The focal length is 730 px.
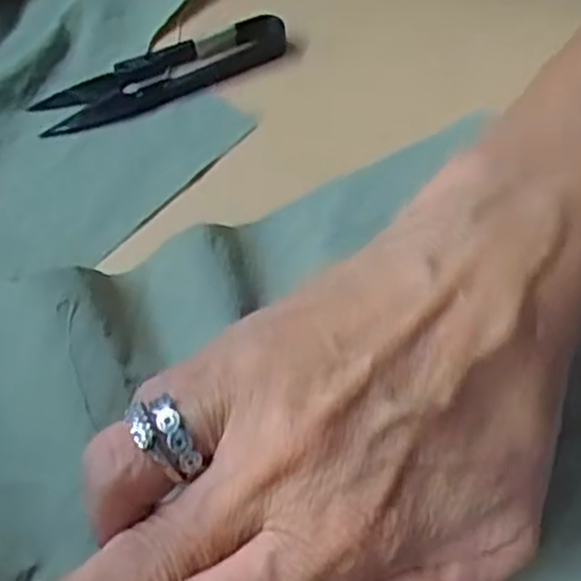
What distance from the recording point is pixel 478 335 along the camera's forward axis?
15.9cm

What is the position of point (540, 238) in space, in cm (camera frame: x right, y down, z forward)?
(5.6, -1.2, 16.7)

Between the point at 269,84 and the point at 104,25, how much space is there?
7.3 cm

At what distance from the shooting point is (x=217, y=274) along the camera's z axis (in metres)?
0.211

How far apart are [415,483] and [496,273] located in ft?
0.162

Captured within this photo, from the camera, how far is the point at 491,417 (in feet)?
0.517

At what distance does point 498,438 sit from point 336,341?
40 mm

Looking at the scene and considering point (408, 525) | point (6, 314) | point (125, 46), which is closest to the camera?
point (408, 525)

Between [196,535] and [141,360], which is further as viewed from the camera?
[141,360]

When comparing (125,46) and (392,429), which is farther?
(125,46)

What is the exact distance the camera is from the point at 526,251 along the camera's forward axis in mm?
166

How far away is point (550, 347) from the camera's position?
0.543 feet

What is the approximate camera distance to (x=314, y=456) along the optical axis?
0.474 ft

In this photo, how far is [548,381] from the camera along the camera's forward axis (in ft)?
0.541

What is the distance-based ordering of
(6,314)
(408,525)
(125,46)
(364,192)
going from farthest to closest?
(125,46) → (364,192) → (6,314) → (408,525)

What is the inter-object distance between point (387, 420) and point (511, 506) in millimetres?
33

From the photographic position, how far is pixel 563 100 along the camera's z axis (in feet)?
0.625

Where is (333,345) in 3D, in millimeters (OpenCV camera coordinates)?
(9, 12, 160)

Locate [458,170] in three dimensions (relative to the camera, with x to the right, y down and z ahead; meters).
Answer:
(0.041, -0.029, 0.180)

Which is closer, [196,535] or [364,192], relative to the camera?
[196,535]

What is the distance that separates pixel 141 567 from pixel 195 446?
26mm

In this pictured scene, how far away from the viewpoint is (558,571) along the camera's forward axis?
0.577 feet

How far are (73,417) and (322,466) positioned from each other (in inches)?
2.93
